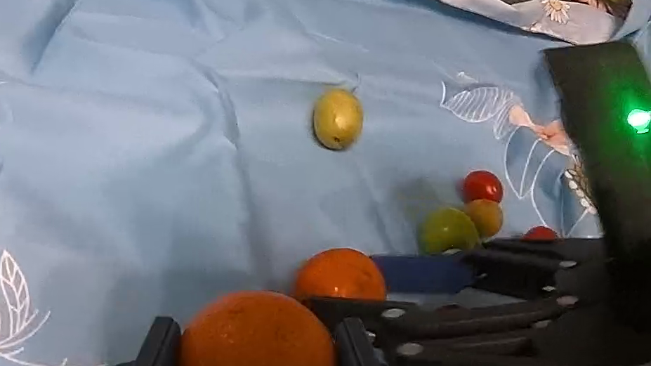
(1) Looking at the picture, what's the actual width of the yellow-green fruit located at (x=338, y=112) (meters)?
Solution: Looks like 0.033 meters.
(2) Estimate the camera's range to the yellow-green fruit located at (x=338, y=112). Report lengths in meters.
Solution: Somewhere near 0.269 meters.
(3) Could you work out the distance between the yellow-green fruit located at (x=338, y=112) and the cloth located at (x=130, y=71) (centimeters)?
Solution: They're about 13.5 centimeters apart.
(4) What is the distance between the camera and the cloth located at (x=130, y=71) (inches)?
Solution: It's about 9.9 inches away.
